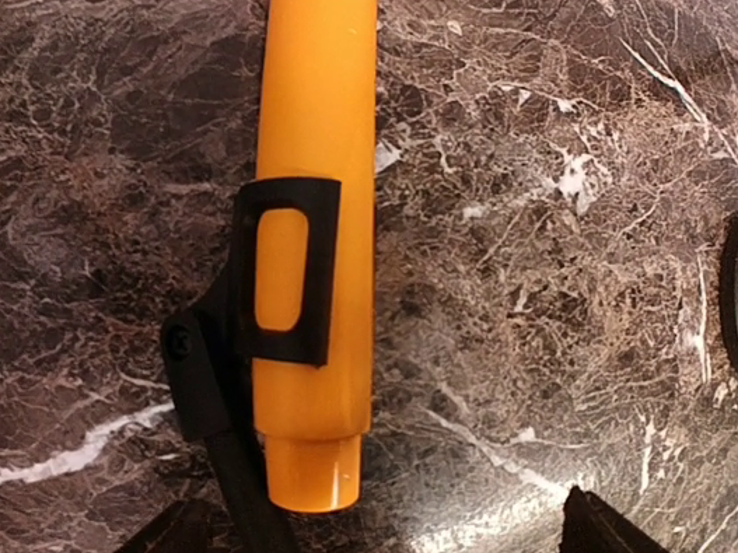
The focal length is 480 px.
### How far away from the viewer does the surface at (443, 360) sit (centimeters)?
17.4 cm

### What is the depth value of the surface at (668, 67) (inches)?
8.7 in

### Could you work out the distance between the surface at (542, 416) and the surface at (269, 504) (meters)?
0.118 m

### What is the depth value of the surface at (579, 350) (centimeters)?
19.1 cm

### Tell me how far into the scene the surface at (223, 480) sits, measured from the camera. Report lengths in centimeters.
12.5 cm

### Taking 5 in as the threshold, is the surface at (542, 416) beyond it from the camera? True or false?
true

